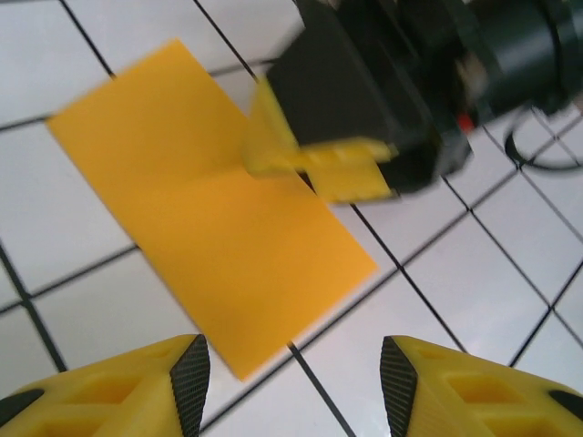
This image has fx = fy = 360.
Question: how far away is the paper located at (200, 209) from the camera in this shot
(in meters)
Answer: 0.213 m.

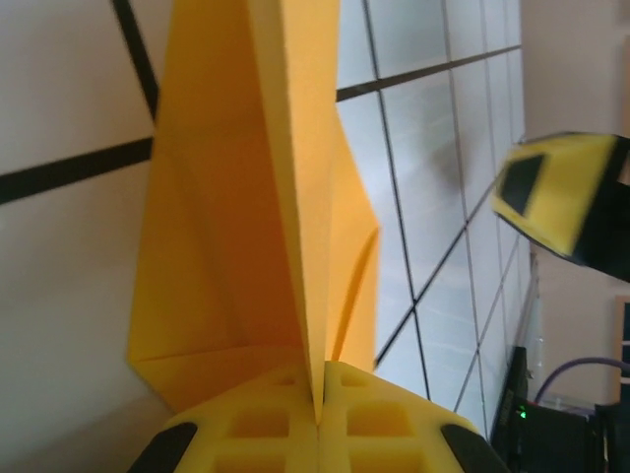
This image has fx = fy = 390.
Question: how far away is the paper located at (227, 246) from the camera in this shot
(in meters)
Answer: 0.088 m.

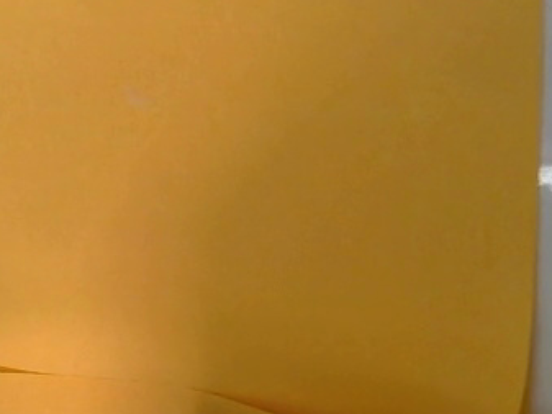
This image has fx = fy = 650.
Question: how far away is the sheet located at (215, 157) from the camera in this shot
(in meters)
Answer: 0.083 m.

